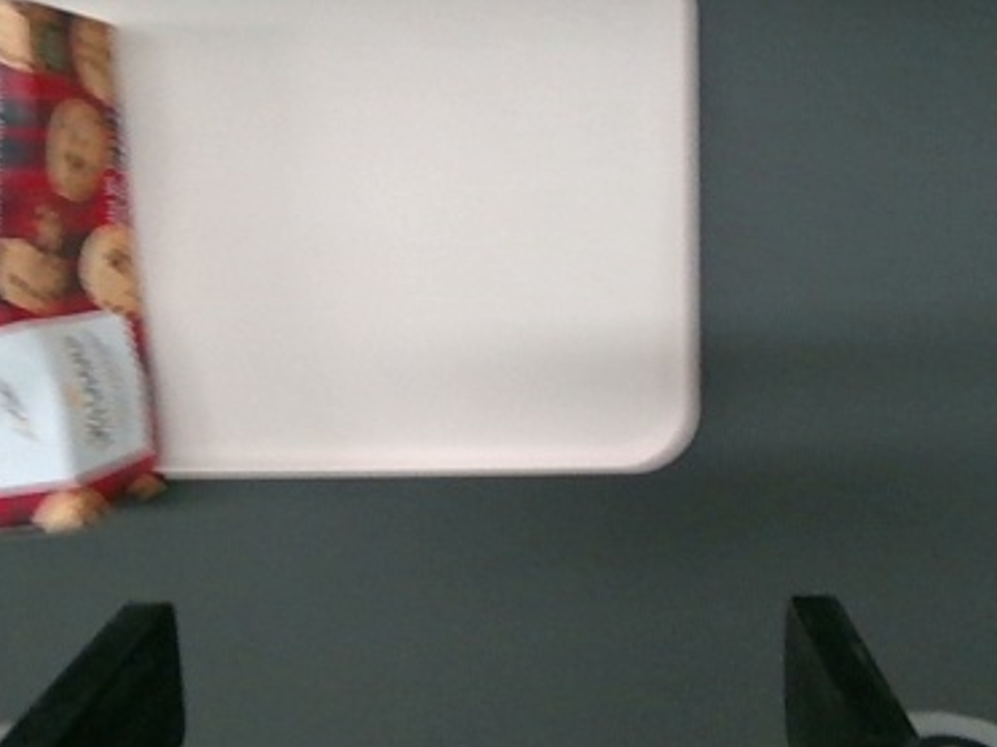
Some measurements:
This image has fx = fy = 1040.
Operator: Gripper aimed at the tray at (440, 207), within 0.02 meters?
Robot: no
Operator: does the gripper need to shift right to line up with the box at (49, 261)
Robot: no
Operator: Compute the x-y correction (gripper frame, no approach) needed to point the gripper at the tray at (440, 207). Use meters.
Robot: It's 0.035 meters to the left and 0.030 meters up in the gripper's frame.
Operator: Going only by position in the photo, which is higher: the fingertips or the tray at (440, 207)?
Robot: The tray at (440, 207) is higher in the photo.
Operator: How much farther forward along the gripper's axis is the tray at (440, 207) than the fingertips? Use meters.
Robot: Still 0.310 meters.
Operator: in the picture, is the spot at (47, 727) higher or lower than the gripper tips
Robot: In the picture, the spot at (47, 727) appears lower than the gripper tips.
